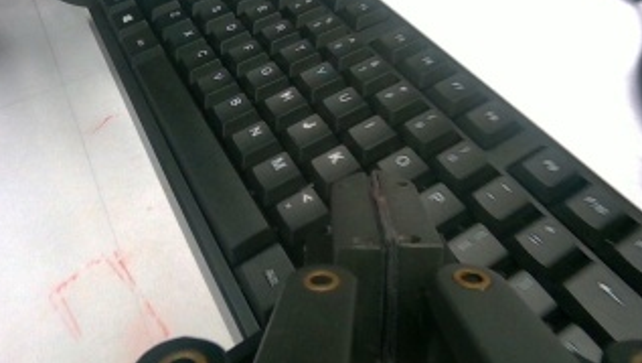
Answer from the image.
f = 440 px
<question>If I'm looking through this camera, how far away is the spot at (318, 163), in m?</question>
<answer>0.157</answer>
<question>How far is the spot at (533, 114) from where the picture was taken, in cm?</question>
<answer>19.3</answer>
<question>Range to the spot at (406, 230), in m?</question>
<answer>0.079</answer>
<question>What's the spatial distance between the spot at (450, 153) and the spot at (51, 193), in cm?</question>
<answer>16.1</answer>
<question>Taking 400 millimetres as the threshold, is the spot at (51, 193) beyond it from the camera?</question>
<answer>No</answer>
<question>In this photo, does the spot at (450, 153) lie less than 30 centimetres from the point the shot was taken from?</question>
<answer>Yes</answer>
